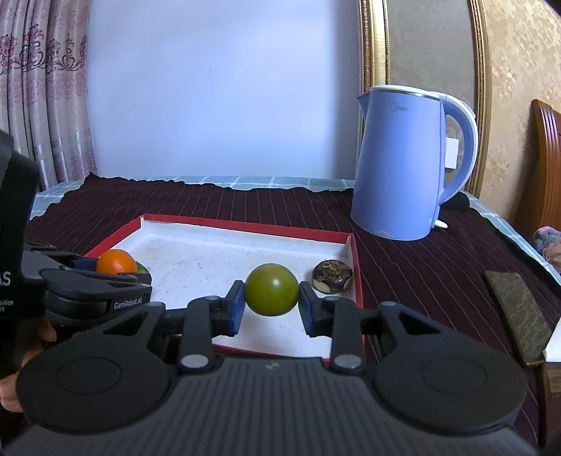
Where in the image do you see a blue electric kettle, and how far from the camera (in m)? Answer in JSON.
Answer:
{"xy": [407, 161], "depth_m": 0.342}

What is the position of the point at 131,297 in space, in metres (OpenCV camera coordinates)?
(-0.091, 0.049, 0.148)

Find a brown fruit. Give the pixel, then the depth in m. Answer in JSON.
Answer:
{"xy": [332, 275], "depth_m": 0.265}

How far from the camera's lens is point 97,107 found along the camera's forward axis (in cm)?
96.8

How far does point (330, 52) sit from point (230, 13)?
15.13 inches

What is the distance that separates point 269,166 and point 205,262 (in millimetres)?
637

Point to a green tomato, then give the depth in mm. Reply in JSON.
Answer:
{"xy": [271, 289], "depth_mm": 128}

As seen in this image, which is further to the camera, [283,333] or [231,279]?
[231,279]

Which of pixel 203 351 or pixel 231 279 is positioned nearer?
pixel 203 351

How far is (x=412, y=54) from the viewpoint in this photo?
54.6 centimetres

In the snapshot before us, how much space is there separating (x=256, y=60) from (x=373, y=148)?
24.16 inches

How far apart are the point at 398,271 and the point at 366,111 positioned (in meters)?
0.26

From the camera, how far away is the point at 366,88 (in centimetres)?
61.7

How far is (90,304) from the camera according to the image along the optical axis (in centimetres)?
11.3

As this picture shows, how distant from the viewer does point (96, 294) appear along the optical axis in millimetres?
114

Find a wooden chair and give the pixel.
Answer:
(547, 168)

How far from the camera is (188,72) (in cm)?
82.3

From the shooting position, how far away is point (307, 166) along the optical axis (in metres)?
0.88

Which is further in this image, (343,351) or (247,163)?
(247,163)

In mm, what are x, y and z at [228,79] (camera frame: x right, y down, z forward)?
(-147, -499, 805)

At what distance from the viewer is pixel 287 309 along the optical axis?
0.13 meters
